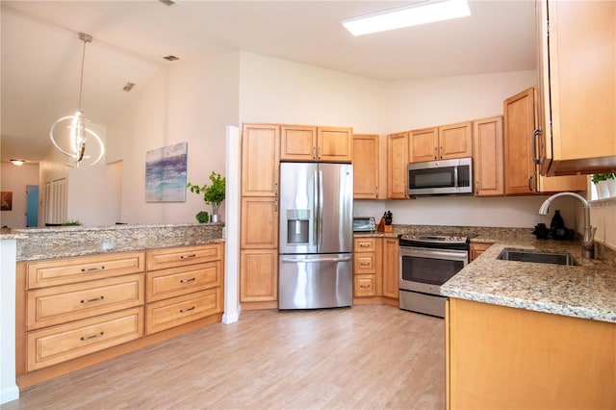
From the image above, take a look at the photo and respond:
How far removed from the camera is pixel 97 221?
6555 mm

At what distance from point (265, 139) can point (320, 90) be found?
1228 mm

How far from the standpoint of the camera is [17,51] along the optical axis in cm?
421

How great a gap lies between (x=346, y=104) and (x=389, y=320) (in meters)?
2.84

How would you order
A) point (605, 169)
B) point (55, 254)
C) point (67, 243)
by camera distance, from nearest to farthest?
point (605, 169)
point (55, 254)
point (67, 243)

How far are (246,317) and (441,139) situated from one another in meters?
3.06

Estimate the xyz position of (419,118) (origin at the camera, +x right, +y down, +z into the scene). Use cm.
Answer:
(152, -118, 426)

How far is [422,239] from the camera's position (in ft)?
11.6

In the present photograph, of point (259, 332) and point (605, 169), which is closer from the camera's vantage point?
point (605, 169)

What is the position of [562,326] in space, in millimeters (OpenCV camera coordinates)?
(741, 355, 907)

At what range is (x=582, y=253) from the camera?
1.90 meters

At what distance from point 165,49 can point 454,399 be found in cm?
480

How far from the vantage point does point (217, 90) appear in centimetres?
416

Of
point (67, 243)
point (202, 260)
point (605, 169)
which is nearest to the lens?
point (605, 169)

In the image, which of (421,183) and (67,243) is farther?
(421,183)

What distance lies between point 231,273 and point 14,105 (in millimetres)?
5312

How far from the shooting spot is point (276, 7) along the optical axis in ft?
9.50

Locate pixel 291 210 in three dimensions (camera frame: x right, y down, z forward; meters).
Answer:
(-0.19, 0.06, 3.53)

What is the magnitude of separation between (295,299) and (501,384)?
8.85 ft

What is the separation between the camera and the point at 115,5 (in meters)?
3.21

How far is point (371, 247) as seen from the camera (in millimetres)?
3844

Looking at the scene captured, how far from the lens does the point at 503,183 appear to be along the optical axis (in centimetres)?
335

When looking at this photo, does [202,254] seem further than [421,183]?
No
